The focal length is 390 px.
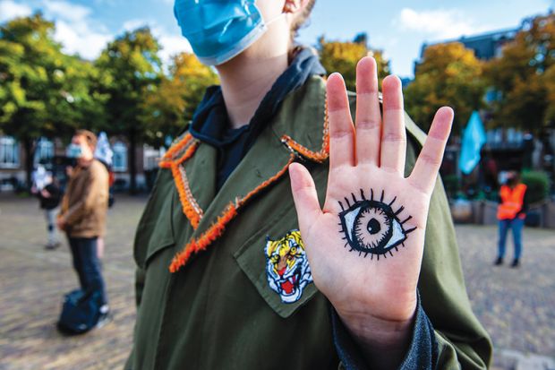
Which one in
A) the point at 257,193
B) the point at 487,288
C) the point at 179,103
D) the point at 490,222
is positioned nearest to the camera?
the point at 257,193

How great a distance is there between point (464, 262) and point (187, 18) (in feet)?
25.1

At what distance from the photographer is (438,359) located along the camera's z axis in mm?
858

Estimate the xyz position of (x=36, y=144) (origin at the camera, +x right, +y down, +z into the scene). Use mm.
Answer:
(-16026, -2676, 26141)

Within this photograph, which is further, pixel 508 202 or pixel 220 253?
pixel 508 202

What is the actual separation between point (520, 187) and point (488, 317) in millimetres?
3751

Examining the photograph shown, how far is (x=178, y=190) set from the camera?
1.46m

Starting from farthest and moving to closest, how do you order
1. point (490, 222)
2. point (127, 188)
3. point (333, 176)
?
1. point (127, 188)
2. point (490, 222)
3. point (333, 176)

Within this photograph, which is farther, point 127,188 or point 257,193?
point 127,188

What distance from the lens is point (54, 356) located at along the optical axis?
361 centimetres

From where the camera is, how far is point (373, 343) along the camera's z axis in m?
0.86

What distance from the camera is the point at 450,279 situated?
1.03m

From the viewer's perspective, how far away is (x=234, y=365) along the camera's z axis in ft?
3.57

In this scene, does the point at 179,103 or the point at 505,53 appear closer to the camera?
the point at 179,103

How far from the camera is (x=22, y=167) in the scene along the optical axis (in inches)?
1271

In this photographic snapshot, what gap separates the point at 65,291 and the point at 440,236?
5.60 metres

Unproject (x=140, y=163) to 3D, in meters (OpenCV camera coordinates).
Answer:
(-13.50, -2.11, 38.66)

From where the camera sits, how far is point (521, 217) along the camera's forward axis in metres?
7.48

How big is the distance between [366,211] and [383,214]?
0.13 feet

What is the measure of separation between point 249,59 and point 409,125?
653 mm

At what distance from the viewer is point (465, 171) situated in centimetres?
1146

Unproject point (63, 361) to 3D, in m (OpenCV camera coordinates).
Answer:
(-1.91, 1.57, 3.51)

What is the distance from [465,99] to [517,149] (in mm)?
16916
